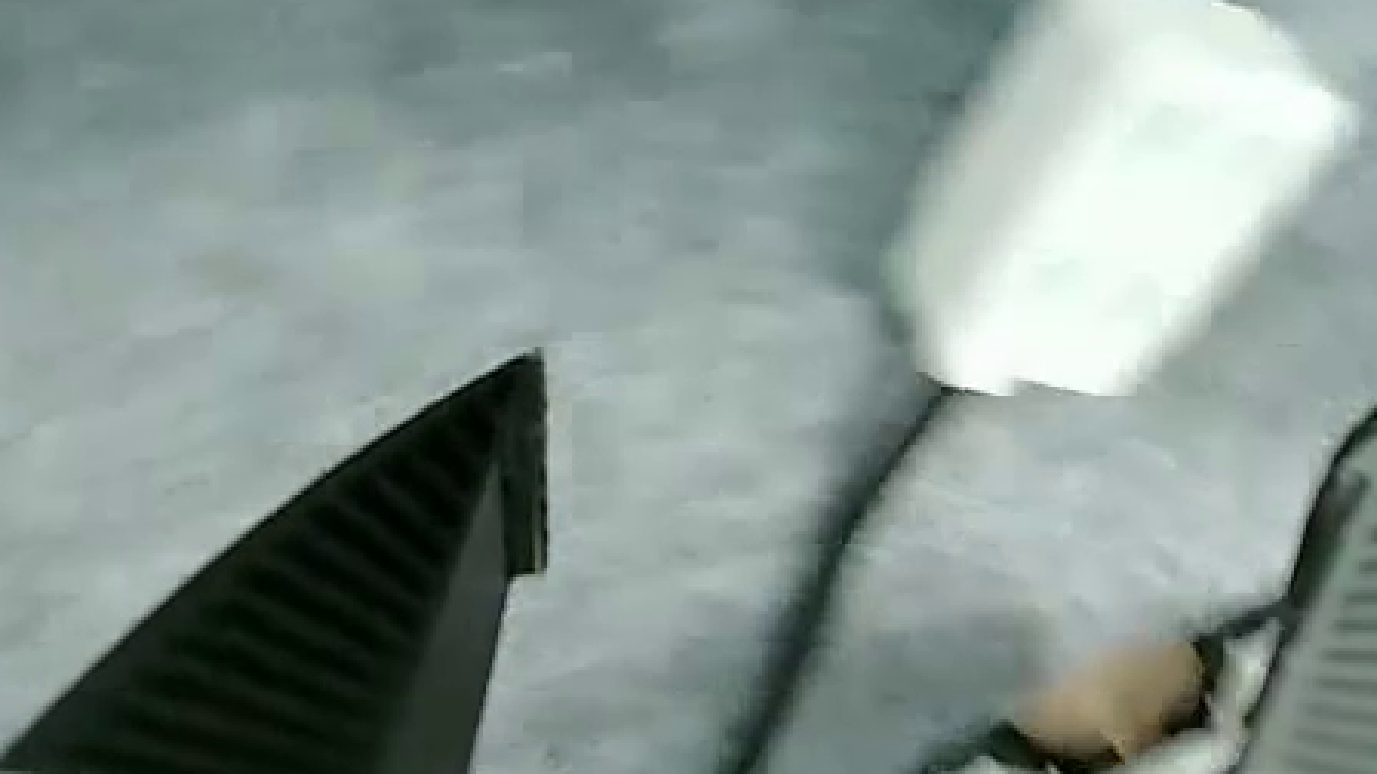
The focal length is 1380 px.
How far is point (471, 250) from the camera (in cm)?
16.9
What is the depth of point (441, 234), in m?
0.167
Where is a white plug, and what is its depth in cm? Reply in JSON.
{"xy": [1151, 124], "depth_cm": 15.0}
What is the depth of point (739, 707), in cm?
22.9
